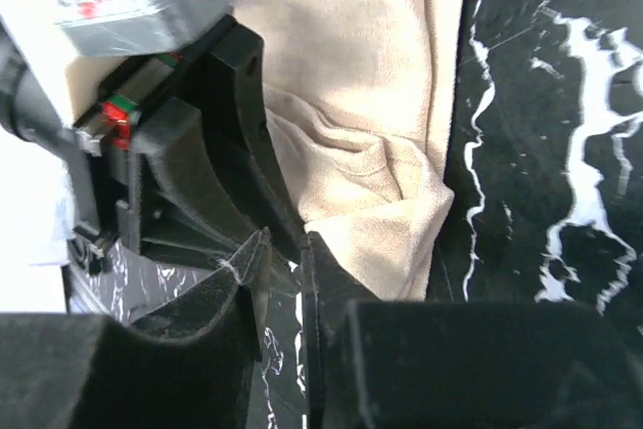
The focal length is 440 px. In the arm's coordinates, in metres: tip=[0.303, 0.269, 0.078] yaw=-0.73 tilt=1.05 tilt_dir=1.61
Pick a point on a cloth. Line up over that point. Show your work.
Cloth: pixel (352, 6)
Spot straight below the gripper: (365, 219)
Gap right in the picture ≈ -0.018 m
Gap up in the picture ≈ 0.083 m
Picture right, in the arm's axes = (cos(yaw), sin(yaw)) = (cos(-0.73), sin(-0.73)) = (0.745, -0.667)
Picture up, in the arm's axes = (-sin(yaw), cos(yaw)) = (0.667, 0.745)
Move = gap right × picture right + gap up × picture up = -0.018 × (0.745, -0.667) + 0.083 × (0.667, 0.745) = (0.042, 0.074) m
Target = tip + move = (0.303, 0.269) + (0.042, 0.074) = (0.345, 0.343) m
Length of the move = √(0.042² + 0.074²) = 0.085 m
Lined up to begin with (within 0.02 m)? 0.085 ≥ 0.02, so no
